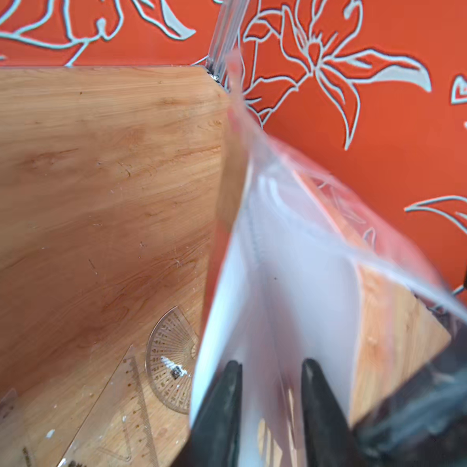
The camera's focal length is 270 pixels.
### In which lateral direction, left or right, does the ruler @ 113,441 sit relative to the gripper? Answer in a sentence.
For alignment with the ruler @ 113,441, the direction of travel is left.

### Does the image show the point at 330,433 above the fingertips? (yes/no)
No.

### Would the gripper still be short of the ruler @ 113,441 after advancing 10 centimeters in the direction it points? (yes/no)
No.

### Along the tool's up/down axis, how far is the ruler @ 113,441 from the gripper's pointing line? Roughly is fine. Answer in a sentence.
In the gripper frame, the ruler @ 113,441's up/down displacement from the approach line is 15 centimeters down.

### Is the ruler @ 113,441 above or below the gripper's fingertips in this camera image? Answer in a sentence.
The ruler @ 113,441 appears below the gripper's fingertips in the camera image.

